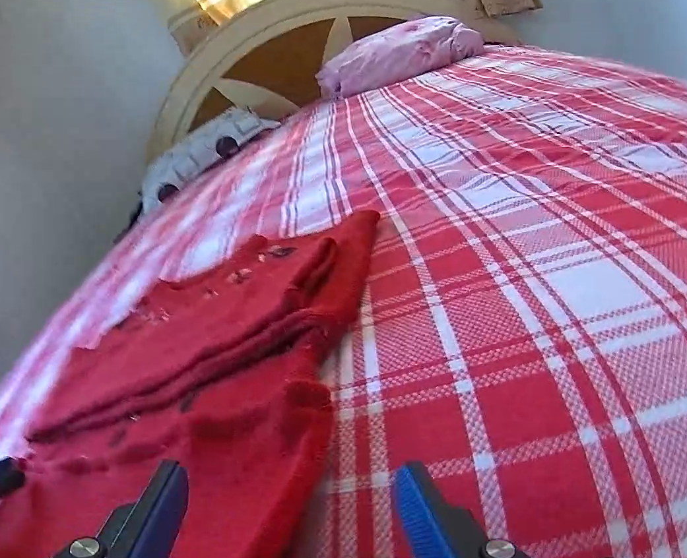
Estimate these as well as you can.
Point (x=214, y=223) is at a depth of 25.9 inches.
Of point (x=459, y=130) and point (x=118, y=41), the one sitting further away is point (x=118, y=41).
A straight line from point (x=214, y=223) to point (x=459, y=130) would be 16.3 inches long.
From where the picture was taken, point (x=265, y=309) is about 10.4 inches away.
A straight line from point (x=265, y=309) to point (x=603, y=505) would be 8.8 inches long.
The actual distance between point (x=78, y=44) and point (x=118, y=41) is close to 9.8 inches.
